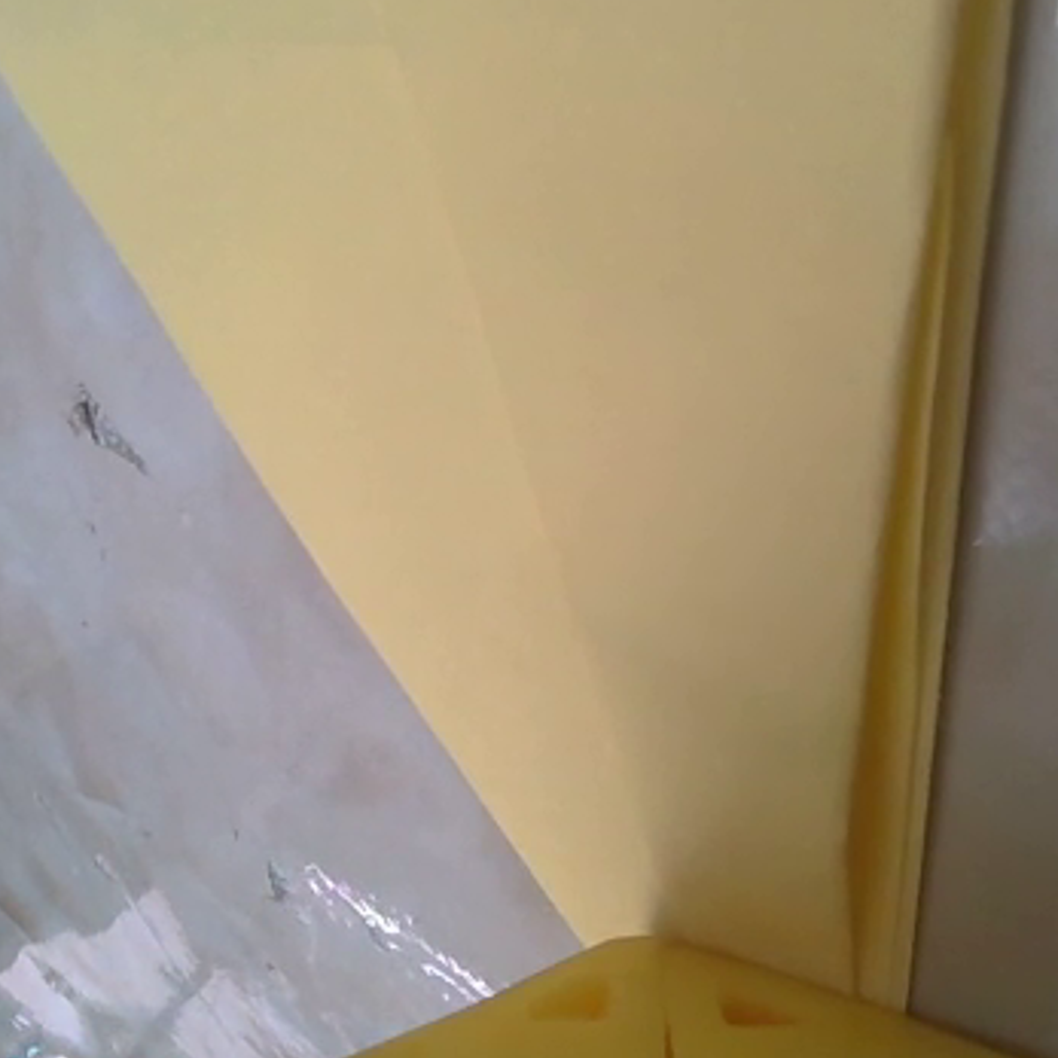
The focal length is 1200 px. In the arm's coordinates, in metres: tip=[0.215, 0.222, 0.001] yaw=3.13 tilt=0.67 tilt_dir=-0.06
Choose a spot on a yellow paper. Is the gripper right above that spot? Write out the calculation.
Yellow paper: at (510, 147)
Going straight down, the gripper lands at: (685, 1002)
Offset right in the picture ≈ -0.008 m
Offset up in the picture ≈ 0.064 m
Picture right, in the arm's axes = (cos(yaw), sin(yaw)) = (cos(3.13), sin(3.13)) = (-1.000, 0.012)
Picture up, in the arm's axes = (-sin(yaw), cos(yaw)) = (-0.012, -1.000)
Move = offset right · picture right + offset up · picture up = -0.008 · (-1.000, 0.012) + 0.064 · (-0.012, -1.000) = (0.007, -0.064) m
Target = tip + move = (0.215, 0.222) + (0.007, -0.064) = (0.222, 0.158) m
Distance to move = √(0.007² + (-0.064)²) = 0.064 m
Lined up (within 0.02 m)? 0.064 ≥ 0.02, so no
